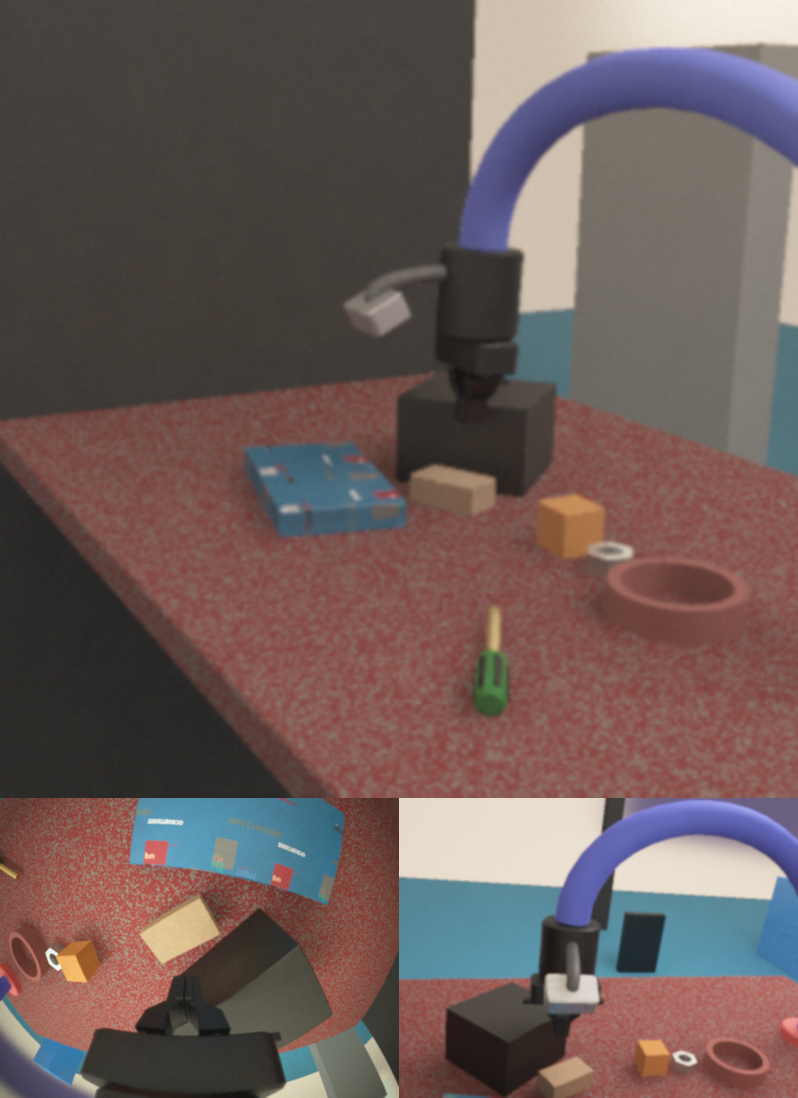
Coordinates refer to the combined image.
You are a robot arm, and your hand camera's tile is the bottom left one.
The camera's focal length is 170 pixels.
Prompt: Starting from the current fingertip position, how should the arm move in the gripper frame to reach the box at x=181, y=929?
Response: Left by 0.007 m / up by 0.022 m / forward by 0.046 m.

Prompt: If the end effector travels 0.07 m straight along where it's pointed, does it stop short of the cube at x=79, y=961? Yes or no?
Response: No.

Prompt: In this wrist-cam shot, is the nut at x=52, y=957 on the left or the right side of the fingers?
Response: Left.

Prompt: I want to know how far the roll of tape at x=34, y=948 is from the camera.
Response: ~0.161 m.

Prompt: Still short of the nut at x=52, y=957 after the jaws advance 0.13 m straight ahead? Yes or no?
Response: No.

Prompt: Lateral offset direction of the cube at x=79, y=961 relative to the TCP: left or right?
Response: Left.

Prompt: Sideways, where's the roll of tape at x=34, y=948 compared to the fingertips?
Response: Left by 0.233 m.

